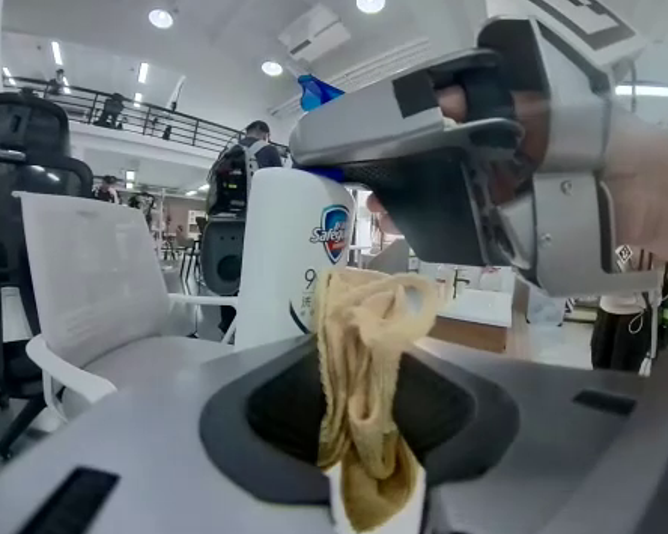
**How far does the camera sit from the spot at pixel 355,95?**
It's 9 cm away.

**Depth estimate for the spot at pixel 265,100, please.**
526 cm from the camera.

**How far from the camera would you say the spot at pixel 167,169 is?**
The camera is 442 cm from the spot at pixel 167,169.

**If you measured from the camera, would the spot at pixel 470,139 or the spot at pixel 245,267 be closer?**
Pretty sure it's the spot at pixel 470,139.

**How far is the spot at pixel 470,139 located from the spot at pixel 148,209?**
~547 cm

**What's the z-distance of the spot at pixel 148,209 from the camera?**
Roughly 384 cm.

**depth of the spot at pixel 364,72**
I'd say 395 cm.

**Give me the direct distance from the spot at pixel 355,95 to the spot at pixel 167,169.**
I get 625 cm.

